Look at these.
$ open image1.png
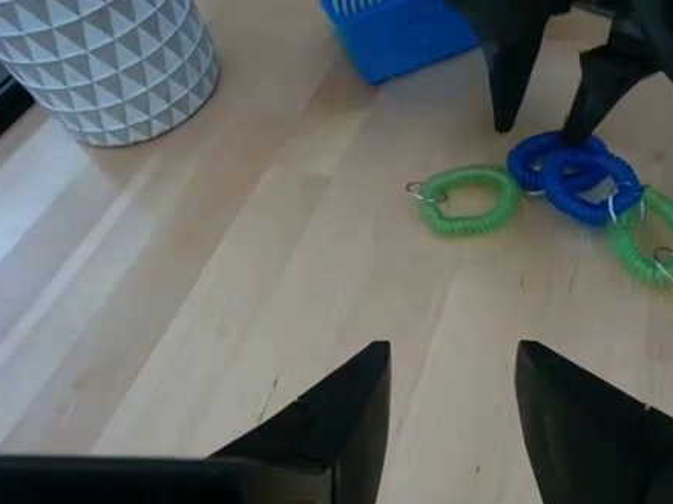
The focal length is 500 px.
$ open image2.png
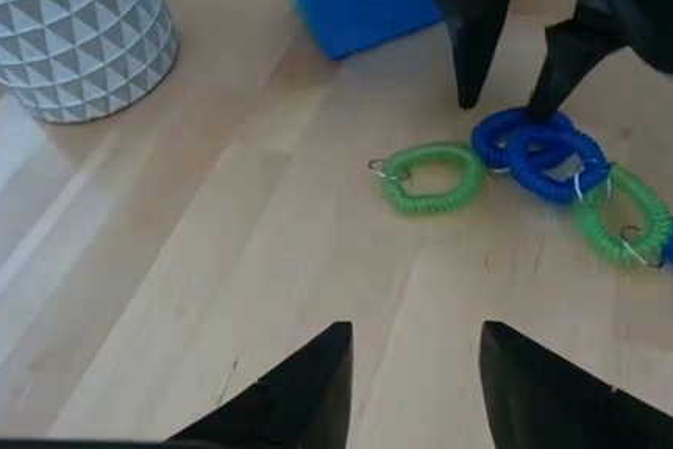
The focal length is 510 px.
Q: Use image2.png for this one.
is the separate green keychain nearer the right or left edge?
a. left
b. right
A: b
